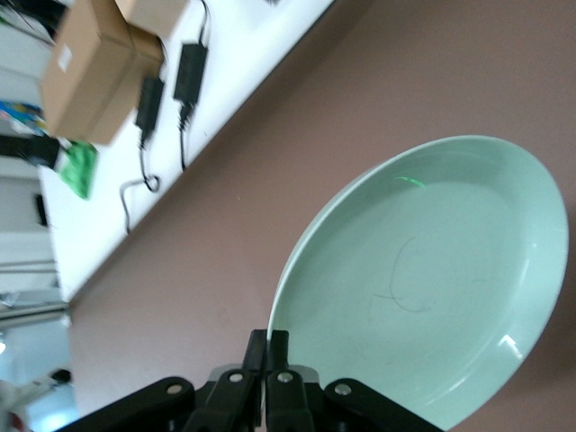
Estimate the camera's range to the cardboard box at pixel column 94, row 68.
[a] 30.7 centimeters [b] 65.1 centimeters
b

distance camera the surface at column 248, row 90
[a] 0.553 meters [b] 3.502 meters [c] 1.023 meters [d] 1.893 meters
a

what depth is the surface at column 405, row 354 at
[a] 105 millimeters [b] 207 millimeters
b

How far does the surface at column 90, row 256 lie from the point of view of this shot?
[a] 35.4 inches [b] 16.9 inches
a

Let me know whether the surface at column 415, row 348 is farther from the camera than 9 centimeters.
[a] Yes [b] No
a

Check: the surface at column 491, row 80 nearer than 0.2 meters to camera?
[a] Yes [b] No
b

